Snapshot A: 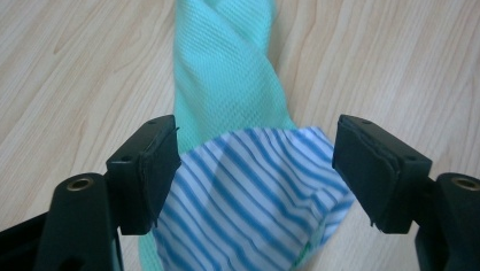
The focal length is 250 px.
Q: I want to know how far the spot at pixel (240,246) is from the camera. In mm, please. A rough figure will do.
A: Its depth is about 121 mm.
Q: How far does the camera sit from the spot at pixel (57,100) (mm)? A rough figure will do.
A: That's 194 mm.
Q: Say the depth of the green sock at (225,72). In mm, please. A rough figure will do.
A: Maybe 152 mm.
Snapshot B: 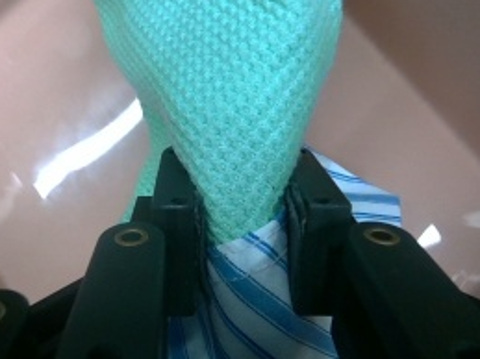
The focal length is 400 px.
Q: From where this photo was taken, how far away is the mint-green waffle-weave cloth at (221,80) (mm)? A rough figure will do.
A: Roughly 89 mm.
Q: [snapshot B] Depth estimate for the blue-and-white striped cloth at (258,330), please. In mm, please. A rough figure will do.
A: About 92 mm from the camera.
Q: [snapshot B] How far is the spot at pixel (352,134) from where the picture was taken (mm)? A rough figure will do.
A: The spot at pixel (352,134) sits about 163 mm away.
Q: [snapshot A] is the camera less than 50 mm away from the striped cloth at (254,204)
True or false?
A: false
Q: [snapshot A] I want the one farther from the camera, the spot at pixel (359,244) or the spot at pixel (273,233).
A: I'd go with the spot at pixel (359,244).
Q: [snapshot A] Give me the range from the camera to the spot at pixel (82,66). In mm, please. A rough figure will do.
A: 199 mm.
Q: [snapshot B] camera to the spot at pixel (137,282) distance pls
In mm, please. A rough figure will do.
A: Somewhere near 62 mm.
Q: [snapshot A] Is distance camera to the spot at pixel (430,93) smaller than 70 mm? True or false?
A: false
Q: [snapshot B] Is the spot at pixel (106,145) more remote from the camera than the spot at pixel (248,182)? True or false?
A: true
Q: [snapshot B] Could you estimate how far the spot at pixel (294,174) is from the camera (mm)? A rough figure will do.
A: Somewhere near 95 mm.
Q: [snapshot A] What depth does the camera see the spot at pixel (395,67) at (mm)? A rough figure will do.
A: It's 167 mm away.
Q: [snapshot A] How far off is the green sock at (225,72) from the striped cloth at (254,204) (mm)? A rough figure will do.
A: Somewhere around 79 mm.
